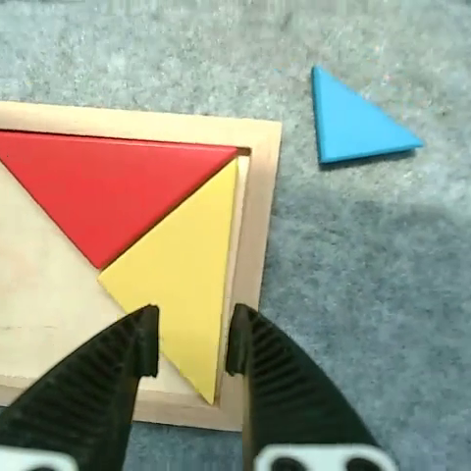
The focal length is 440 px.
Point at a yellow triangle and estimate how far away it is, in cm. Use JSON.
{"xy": [172, 270], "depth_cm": 16.7}
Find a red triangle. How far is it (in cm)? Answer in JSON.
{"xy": [106, 190], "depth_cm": 16.4}
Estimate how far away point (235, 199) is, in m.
0.164
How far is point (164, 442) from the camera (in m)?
0.189
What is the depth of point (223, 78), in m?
0.164
